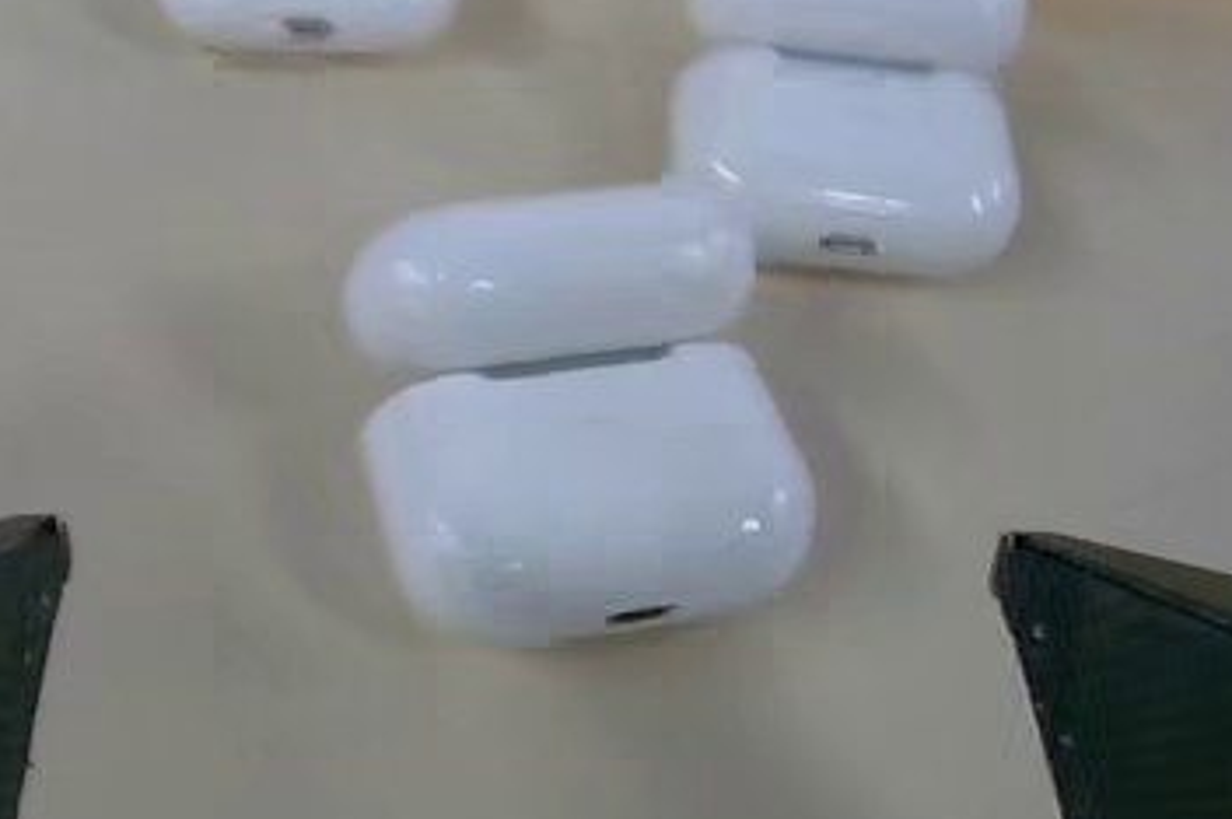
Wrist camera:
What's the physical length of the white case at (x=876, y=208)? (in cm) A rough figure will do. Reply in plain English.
Along its longest axis, the white case at (x=876, y=208) measures 5cm.
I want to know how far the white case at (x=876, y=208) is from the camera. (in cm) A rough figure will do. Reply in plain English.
From the viewpoint of this photo, the white case at (x=876, y=208) is 20cm away.
